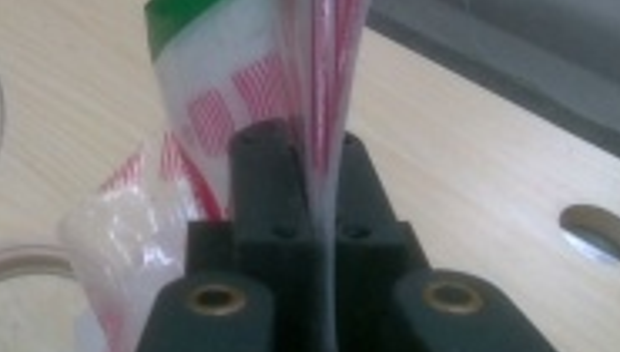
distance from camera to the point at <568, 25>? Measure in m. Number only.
2.129

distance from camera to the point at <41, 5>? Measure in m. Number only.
0.552

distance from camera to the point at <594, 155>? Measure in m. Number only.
0.534

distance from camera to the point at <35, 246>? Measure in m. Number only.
0.268

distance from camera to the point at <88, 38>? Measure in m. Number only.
0.528

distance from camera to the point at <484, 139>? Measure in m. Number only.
0.526

